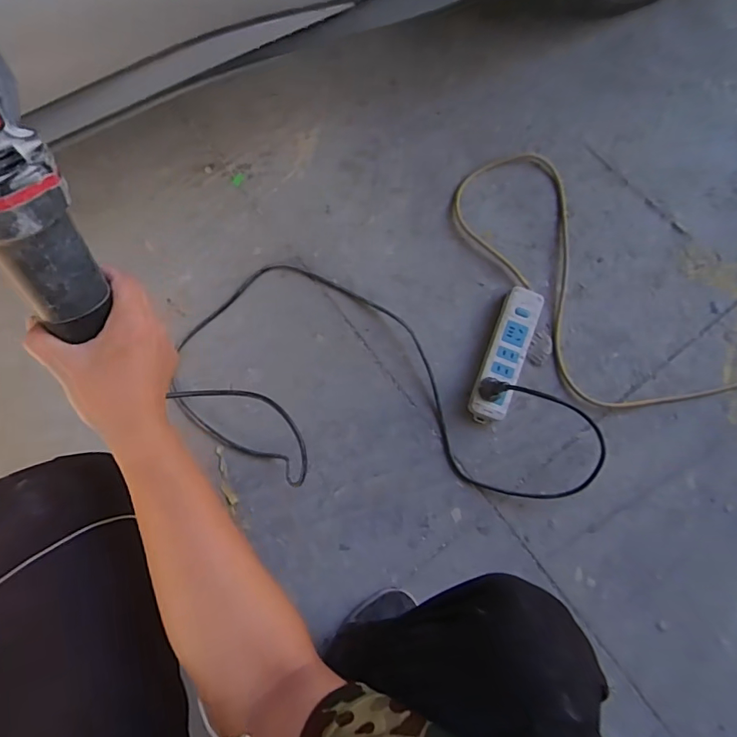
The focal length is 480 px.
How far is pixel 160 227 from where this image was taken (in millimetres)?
716

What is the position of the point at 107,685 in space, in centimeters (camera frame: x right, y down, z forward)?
(-20.3, 24.7, 37.6)

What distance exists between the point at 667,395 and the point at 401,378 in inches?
16.31

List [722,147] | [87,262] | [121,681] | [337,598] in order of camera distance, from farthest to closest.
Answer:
[722,147]
[337,598]
[121,681]
[87,262]

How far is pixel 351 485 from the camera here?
0.695m

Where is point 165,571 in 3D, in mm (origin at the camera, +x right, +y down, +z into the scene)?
(-156, 156, 372)

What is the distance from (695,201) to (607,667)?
766 mm

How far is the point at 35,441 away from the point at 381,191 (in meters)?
0.624

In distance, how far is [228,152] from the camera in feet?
2.434

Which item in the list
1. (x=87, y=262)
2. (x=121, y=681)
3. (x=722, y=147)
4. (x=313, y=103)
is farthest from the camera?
(x=722, y=147)

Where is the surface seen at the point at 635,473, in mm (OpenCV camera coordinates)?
(421, 166, 764)

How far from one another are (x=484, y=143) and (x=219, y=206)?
43.4 centimetres

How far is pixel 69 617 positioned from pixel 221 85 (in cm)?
72.1

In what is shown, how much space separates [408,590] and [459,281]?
0.467 metres

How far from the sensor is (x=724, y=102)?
0.873 meters

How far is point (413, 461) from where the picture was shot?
2.329 ft

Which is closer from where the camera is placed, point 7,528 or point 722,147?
point 7,528

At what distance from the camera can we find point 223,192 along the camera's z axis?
737 mm

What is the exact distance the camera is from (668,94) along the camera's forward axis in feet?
2.761

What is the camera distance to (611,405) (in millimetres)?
747

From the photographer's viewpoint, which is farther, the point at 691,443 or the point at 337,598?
the point at 691,443

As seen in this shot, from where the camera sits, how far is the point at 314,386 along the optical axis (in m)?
0.704
